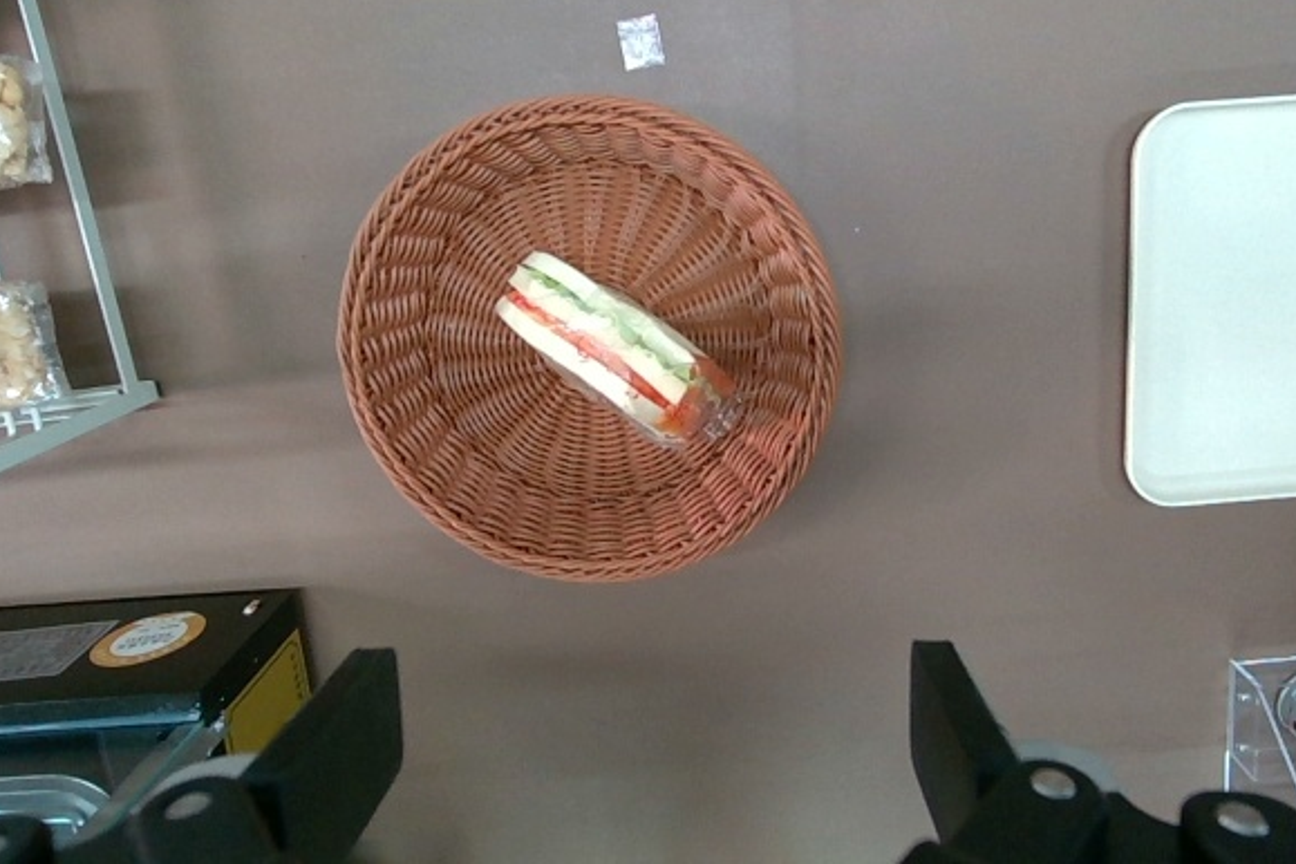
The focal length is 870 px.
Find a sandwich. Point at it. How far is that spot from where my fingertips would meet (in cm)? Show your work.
Where the fingertips would meet: pixel (649, 618), depth ≈ 16.3 cm
Sandwich: pixel (614, 345), depth ≈ 46.3 cm
Forward = object depth - fingertip depth = 46.3 - 16.3 = 30.0 cm
Right of the fingertips ≈ -4.1 cm
Down from the fingertips ≈ -4.9 cm
Distance = √(forward² + right² + down²) = √(30.0² + (-4.1)² + (-4.9)²) = 30.7 cm
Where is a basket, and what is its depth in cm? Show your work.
Pixel: (439, 439)
Opposite edges: (339, 339), (838, 339)
Span in the image = 838 - 339 = 499 px
Physical span ≈ 29.2 cm
Distance = focal length · physical span / span in the image = 870 · 29.2 / 499 = 50.9 cm
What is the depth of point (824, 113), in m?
0.536
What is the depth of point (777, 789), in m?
0.633
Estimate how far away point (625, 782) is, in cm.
63.1
